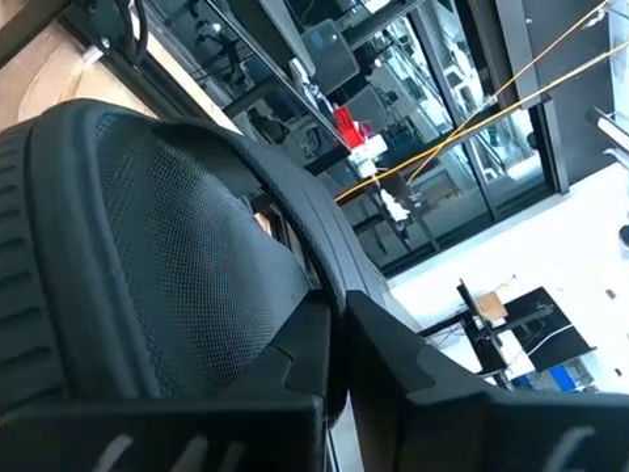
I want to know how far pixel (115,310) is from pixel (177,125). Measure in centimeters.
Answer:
That's roughly 6.4 centimeters.
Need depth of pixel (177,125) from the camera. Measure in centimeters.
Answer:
Roughly 12.5 centimeters from the viewpoint.
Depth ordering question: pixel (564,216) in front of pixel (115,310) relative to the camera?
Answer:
no
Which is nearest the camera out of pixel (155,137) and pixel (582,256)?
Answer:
Pixel (155,137) is closer to the camera.
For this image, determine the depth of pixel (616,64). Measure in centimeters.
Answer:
The camera is 406.0 centimeters from pixel (616,64).
